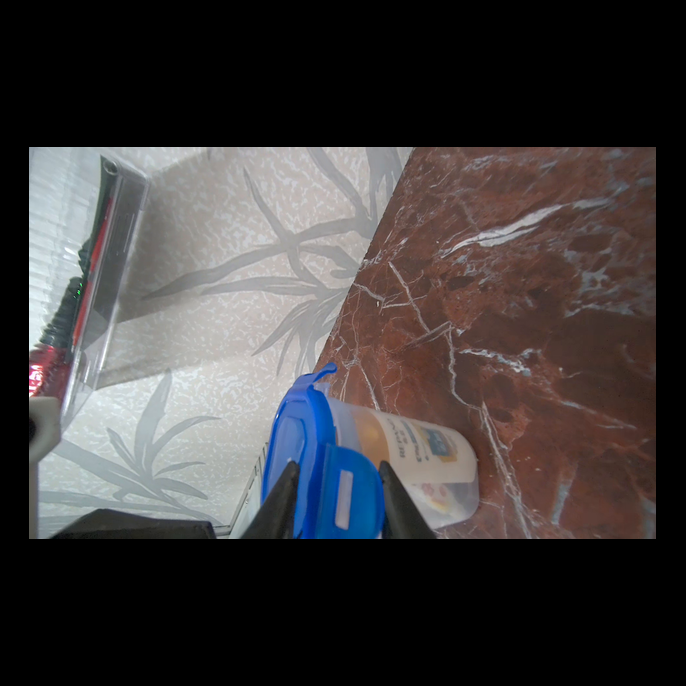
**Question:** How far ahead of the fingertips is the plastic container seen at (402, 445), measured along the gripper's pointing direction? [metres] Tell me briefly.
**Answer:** 0.031 m in the pointing direction.

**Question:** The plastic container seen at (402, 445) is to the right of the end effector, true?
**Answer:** Yes

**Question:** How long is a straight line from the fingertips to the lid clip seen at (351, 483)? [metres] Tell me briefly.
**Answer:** About 0.018 m.

